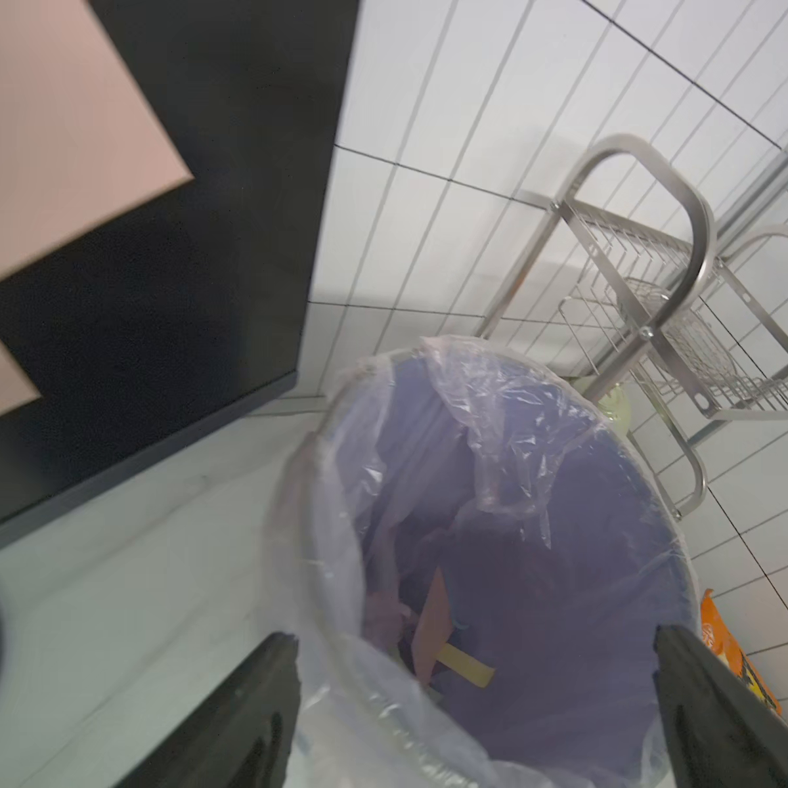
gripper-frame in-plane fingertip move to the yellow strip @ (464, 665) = right 0.010m / down 0.280m
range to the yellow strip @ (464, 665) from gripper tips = 0.332m
